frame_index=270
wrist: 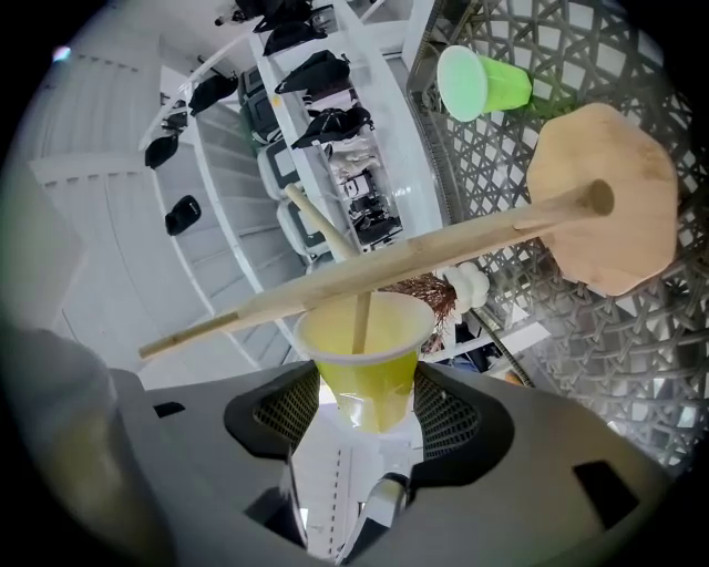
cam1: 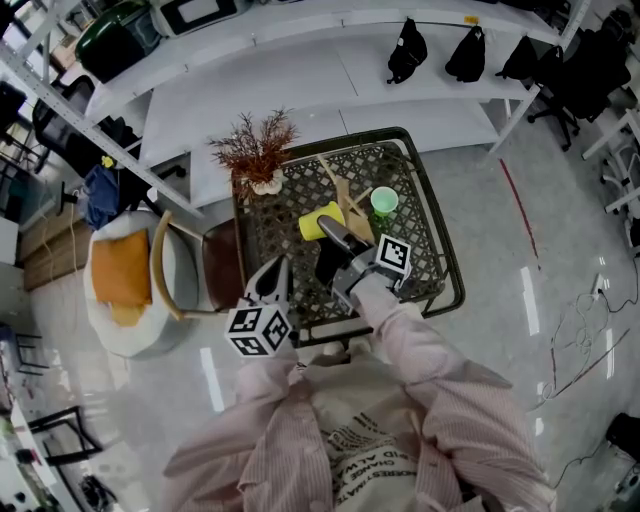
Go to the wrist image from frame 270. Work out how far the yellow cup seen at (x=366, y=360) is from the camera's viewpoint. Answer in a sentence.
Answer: The depth of the yellow cup seen at (x=366, y=360) is 6.3 cm.
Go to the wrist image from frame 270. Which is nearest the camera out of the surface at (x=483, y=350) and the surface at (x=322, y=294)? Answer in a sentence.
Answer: The surface at (x=483, y=350) and the surface at (x=322, y=294) differ in depth, and the closer of them is the surface at (x=322, y=294).
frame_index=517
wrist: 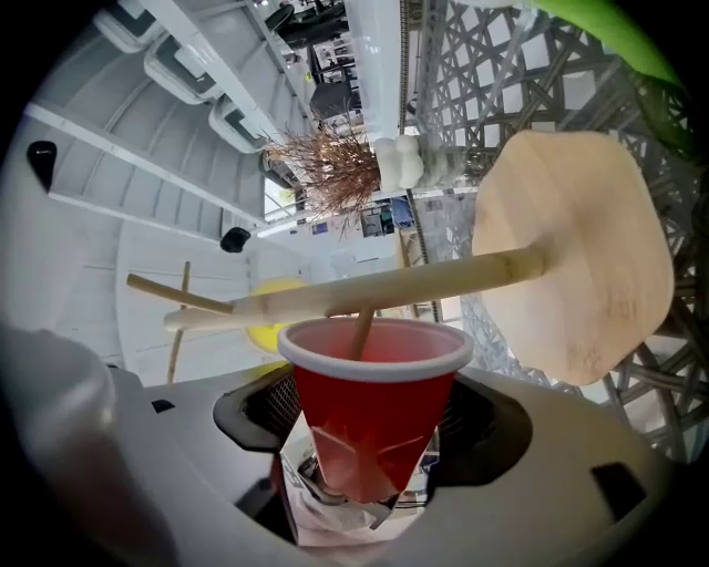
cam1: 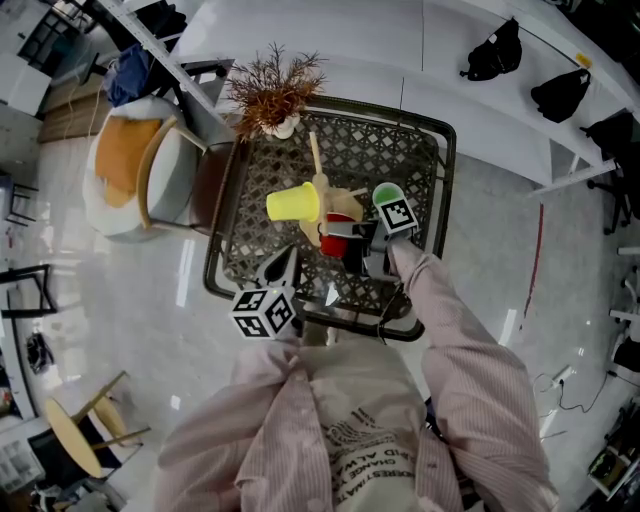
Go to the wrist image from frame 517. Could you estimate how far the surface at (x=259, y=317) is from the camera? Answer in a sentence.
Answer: The z-distance from the camera to the surface at (x=259, y=317) is 9.2 cm.
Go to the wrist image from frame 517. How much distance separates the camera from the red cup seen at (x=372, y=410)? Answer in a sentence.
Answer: Measured from the camera, the red cup seen at (x=372, y=410) is 5.1 cm away.
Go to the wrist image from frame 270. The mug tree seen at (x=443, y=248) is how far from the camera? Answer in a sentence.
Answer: From the lens, the mug tree seen at (x=443, y=248) is about 7.9 cm away.
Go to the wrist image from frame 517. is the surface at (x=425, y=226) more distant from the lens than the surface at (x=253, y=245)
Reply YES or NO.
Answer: NO
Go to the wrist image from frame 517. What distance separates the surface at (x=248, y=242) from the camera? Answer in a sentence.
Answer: The surface at (x=248, y=242) has a depth from the camera of 229.3 cm.
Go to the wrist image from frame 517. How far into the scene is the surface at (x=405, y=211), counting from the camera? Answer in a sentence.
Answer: In camera coordinates, the surface at (x=405, y=211) has a depth of 122.4 cm.
